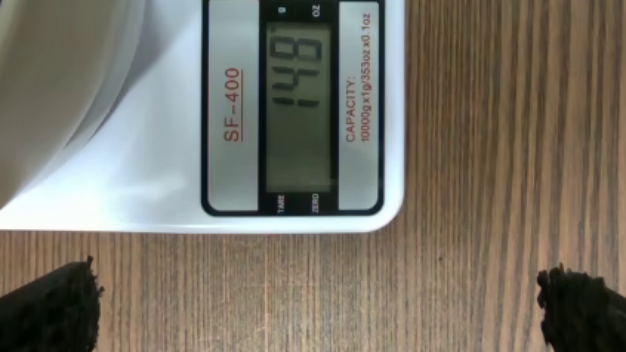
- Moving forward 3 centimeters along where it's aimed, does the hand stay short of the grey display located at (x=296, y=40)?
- Yes.
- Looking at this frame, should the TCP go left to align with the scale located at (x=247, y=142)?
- Yes.
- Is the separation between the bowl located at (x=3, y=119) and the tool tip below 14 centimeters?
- Yes.
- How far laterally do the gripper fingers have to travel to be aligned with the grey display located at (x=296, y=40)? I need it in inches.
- Left 0.4 inches.
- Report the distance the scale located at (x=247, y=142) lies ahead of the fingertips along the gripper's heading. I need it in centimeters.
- 5.8 centimeters.
